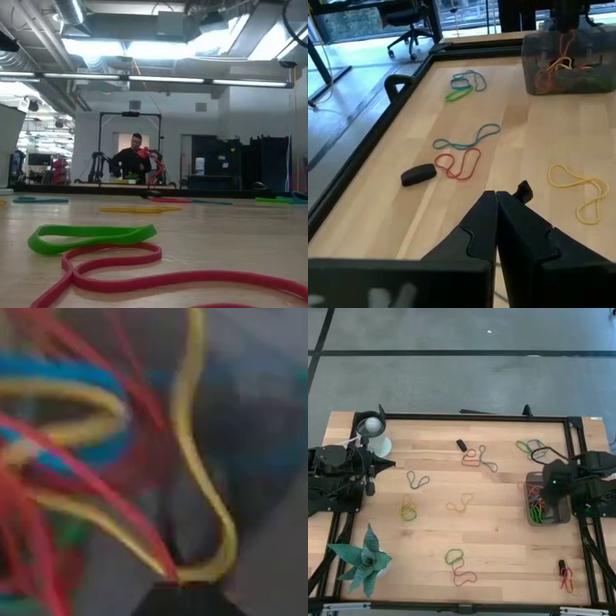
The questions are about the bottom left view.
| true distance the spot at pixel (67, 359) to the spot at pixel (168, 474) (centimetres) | 4 |
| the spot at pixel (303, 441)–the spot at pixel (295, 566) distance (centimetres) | 4 |
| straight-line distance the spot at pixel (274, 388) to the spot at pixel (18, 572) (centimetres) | 9 |
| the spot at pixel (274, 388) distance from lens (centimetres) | 19 |
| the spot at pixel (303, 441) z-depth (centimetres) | 19 |
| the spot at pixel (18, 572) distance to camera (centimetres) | 17 |
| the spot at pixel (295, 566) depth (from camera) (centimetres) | 20 |
